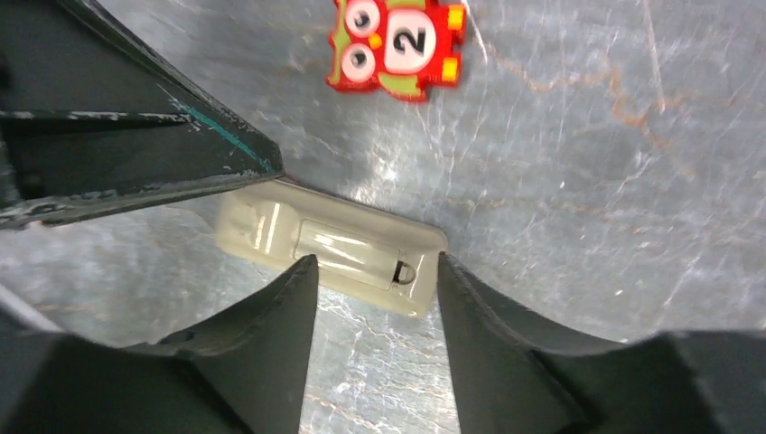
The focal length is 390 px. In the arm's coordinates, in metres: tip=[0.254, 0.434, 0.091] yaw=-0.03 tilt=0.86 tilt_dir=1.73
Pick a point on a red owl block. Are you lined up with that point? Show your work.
Red owl block: pixel (395, 36)
Where the gripper would land if lowered straight down: (401, 246)
Gap right in the picture ≈ -0.003 m
Gap up in the picture ≈ 0.106 m
Picture right, in the arm's axes = (cos(yaw), sin(yaw)) = (cos(-0.03), sin(-0.03)) = (1.000, -0.030)
Picture up, in the arm's axes = (-sin(yaw), cos(yaw)) = (0.030, 1.000)
Move = gap right × picture right + gap up × picture up = -0.003 × (1.000, -0.030) + 0.106 × (0.030, 1.000) = (0.000, 0.106) m
New position = tip + move = (0.254, 0.434) + (0.000, 0.106) = (0.254, 0.540) m
Length of the move = √(0.000² + 0.106²) = 0.106 m
Lined up (within 0.02 m)? 0.106 ≥ 0.02, so no
